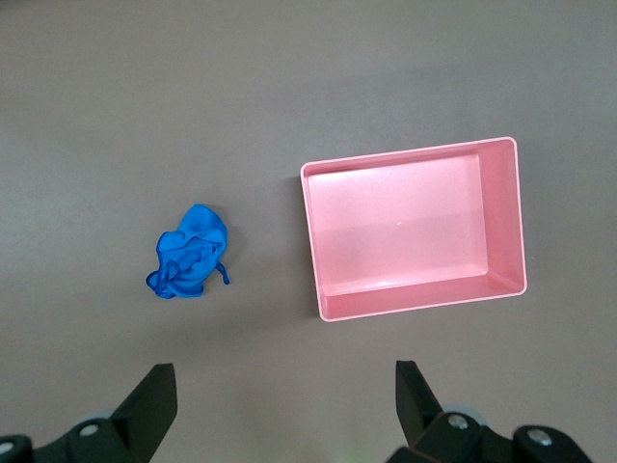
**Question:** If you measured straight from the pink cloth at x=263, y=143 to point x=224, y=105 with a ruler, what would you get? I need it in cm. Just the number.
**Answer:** Not in frame

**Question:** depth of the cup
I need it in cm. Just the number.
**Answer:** Not found

**Question:** Could you estimate how far point x=89, y=367 is from the camera? I need it in cm. Just the number.
**Answer:** 66.9

**Question:** Locate the cloth and estimate the distance from the camera (cm).
**Answer:** x=188, y=253, 61.3 centimetres

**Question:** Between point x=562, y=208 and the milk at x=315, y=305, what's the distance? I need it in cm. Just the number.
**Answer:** No milk in view

**Question:** So is point x=309, y=323 further from the camera than 34 centimetres, would you say? Answer yes or no.
**Answer:** Yes

